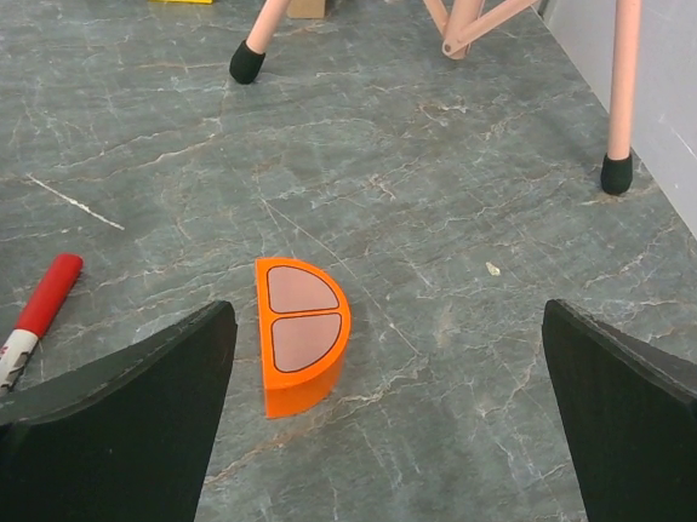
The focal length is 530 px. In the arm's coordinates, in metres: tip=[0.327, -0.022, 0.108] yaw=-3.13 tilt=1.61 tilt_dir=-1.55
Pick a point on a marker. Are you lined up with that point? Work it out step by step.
Marker: at (39, 313)
Spot straight below the gripper: (355, 443)
Error right in the picture ~ -0.142 m
Error up in the picture ~ 0.045 m
Picture right, in the arm's axes = (cos(yaw), sin(yaw)) = (cos(-3.13), sin(-3.13)) = (-1.000, -0.012)
Picture up, in the arm's axes = (-sin(yaw), cos(yaw)) = (0.012, -1.000)
Move = error right * picture right + error up * picture up = -0.142 * (-1.000, -0.012) + 0.045 * (0.012, -1.000) = (0.143, -0.043) m
Goal = tip + move = (0.327, -0.022) + (0.143, -0.043) = (0.470, -0.065) m
Length of the move = sqrt(0.143**2 + (-0.043)**2) = 0.149 m
Lined up (within 0.02 m)? 0.149 >= 0.02, so no
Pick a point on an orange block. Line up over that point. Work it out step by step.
Orange block: at (302, 303)
Spot straight below the gripper: (355, 443)
Error right in the picture ~ -0.028 m
Error up in the picture ~ 0.046 m
Picture right, in the arm's axes = (cos(yaw), sin(yaw)) = (cos(-3.13), sin(-3.13)) = (-1.000, -0.012)
Picture up, in the arm's axes = (-sin(yaw), cos(yaw)) = (0.012, -1.000)
Move = error right * picture right + error up * picture up = -0.028 * (-1.000, -0.012) + 0.046 * (0.012, -1.000) = (0.029, -0.046) m
Goal = tip + move = (0.327, -0.022) + (0.029, -0.046) = (0.356, -0.068) m
Length of the move = sqrt(0.029**2 + (-0.046)**2) = 0.054 m
Already lined up (within 0.02 m)? 0.054 >= 0.02, so no
